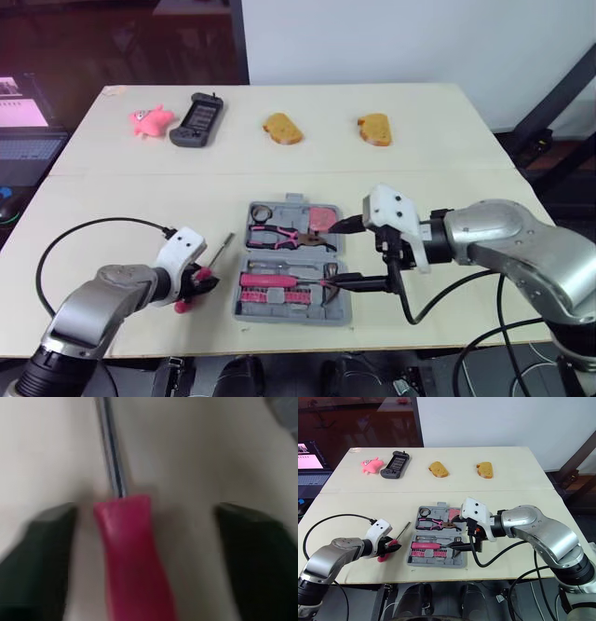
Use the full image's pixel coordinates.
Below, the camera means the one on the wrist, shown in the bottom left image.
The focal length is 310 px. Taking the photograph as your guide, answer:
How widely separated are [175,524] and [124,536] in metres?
0.018

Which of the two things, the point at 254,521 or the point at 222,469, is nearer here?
the point at 254,521

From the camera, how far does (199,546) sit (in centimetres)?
10.5

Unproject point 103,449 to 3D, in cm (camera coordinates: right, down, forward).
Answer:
(-1.5, -2.0, 10.3)

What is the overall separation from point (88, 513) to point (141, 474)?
0.022m

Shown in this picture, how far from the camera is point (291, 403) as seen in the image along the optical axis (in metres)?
0.104

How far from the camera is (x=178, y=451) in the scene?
10.8 centimetres

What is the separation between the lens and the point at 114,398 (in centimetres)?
10.5

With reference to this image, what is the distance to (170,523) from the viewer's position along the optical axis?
0.343 ft

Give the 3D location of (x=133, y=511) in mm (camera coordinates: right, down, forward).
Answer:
(-5, 1, 101)

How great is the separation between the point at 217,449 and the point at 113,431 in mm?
37

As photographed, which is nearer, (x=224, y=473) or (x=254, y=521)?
(x=254, y=521)

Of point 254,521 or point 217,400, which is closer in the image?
point 254,521

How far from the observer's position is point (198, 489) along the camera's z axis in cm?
10.8

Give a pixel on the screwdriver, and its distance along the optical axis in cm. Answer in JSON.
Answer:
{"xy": [139, 593], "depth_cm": 9.6}

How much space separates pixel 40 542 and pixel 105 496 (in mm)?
33

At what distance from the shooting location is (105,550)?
100 mm

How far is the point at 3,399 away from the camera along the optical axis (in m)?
0.098
